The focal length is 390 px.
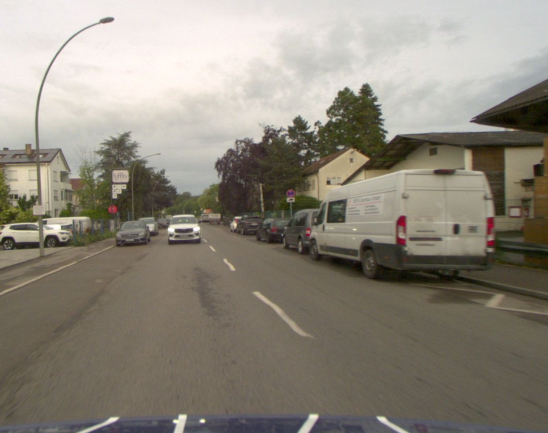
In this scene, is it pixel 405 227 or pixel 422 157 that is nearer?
pixel 405 227

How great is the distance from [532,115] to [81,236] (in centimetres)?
2296

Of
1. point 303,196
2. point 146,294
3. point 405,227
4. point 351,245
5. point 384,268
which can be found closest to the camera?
point 146,294

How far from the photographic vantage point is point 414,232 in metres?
8.96

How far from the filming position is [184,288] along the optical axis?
8.35 m

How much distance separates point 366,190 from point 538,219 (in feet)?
15.5

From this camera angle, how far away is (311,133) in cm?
8282

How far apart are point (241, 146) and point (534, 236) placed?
53744 mm

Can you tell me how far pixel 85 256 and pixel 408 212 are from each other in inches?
520

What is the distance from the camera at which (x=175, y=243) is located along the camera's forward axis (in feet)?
73.6

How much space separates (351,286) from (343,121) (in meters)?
63.2

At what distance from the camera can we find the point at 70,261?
14.0 metres

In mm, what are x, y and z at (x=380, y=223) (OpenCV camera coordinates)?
(2234, 175, 9639)

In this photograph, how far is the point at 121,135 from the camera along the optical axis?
5307 cm

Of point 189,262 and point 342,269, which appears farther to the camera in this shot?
point 189,262

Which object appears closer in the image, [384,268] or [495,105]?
[384,268]

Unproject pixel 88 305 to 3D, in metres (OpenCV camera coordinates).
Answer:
(-3.65, 1.75, 6.94)

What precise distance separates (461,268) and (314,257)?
5344 mm

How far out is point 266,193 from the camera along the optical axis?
59826mm

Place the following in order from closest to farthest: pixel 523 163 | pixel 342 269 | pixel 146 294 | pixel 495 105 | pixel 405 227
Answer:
pixel 146 294
pixel 405 227
pixel 342 269
pixel 495 105
pixel 523 163

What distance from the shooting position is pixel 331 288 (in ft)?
29.1

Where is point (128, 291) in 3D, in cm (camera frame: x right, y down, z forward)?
(-334, 171, 828)

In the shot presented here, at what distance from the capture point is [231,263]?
12707 millimetres
